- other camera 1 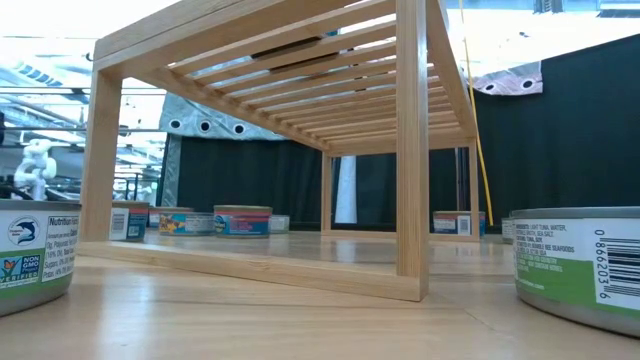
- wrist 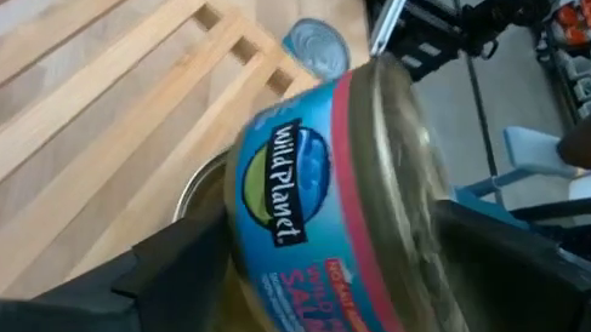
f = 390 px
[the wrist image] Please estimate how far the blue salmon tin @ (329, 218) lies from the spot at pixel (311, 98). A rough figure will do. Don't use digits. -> three centimetres
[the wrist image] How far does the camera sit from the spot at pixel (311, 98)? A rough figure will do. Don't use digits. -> ten centimetres
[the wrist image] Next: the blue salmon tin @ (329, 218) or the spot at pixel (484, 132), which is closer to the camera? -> the blue salmon tin @ (329, 218)
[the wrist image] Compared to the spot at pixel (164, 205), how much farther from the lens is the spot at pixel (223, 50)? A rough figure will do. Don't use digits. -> five centimetres
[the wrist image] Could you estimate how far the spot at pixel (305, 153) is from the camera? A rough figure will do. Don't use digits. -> nine centimetres
